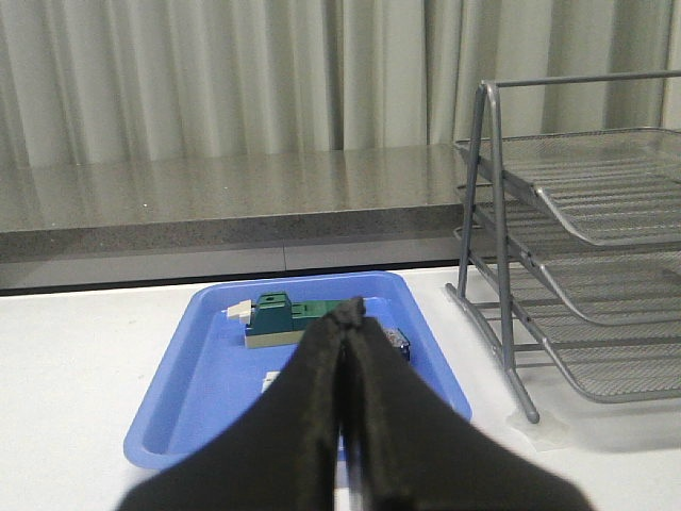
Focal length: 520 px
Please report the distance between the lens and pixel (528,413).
42.6 centimeters

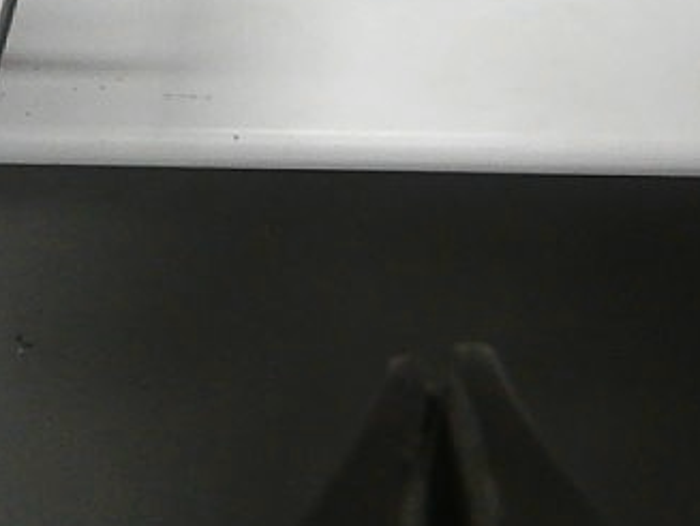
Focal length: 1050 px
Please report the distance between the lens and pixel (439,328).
116.7 centimeters

